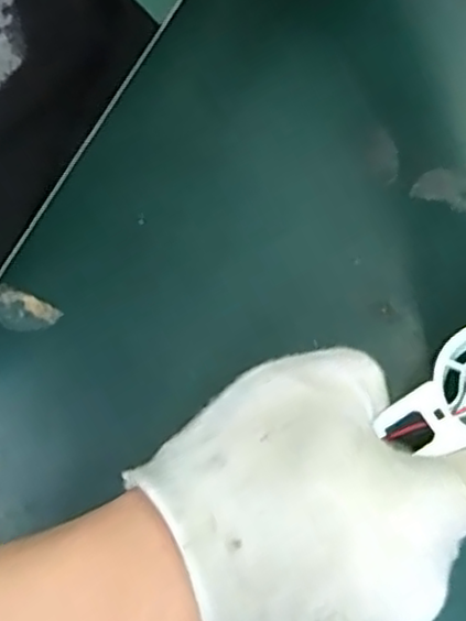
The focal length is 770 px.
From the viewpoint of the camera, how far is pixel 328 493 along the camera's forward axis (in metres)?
0.212

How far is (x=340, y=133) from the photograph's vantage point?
0.354 m

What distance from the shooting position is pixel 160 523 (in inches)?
8.29

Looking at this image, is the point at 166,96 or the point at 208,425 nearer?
the point at 208,425

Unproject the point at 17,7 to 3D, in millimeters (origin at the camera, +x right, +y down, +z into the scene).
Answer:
(-103, -146, 370)

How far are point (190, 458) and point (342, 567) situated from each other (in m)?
0.051

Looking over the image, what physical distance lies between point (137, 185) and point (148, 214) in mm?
15

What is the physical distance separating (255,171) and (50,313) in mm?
111

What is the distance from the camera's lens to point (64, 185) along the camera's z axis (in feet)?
1.115

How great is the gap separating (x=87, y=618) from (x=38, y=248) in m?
0.173

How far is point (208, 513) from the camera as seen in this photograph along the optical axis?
0.689ft

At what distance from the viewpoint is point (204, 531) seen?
208 millimetres

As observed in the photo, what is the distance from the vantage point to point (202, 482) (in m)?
0.215

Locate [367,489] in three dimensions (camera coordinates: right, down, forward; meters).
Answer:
(0.038, 0.050, 0.214)

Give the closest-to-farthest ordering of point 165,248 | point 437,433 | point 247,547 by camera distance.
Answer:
point 247,547 → point 437,433 → point 165,248

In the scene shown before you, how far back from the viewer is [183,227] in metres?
0.344

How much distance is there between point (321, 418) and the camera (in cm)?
22.4

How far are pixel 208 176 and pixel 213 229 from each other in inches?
0.99

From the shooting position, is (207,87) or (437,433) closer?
(437,433)

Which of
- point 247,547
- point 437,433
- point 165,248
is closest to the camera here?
point 247,547

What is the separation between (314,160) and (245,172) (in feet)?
0.107

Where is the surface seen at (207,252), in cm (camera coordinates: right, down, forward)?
(-1.1, -2.6, 34.3)

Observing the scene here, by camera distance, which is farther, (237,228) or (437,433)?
(237,228)
